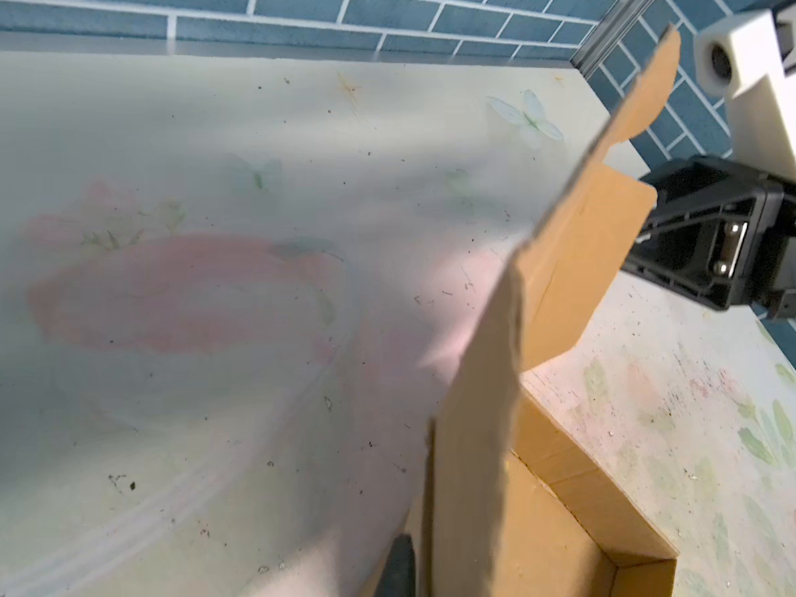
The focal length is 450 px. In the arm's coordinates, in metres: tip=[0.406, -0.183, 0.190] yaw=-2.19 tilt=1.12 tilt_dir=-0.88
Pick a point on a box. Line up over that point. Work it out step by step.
Box: at (535, 542)
Where the gripper would land: (256, 592)
Offset right in the image: about 0.176 m
Offset up in the image: about 0.027 m
Image right, in the arm's axes = (cos(yaw), sin(yaw)) = (cos(-2.19), sin(-2.19)) = (-0.580, -0.814)
Image up, in the arm's axes = (-sin(yaw), cos(yaw)) = (0.814, -0.580)
Move = offset right * image right + offset up * image up = 0.176 * (-0.580, -0.814) + 0.027 * (0.814, -0.580) = (-0.080, -0.159) m
Goal = tip + move = (0.406, -0.183) + (-0.080, -0.159) = (0.326, -0.342) m
Length of the move = sqrt((-0.080)^2 + (-0.159)^2) = 0.178 m
Lined up before the move (within 0.02 m)? 0.178 >= 0.02, so no
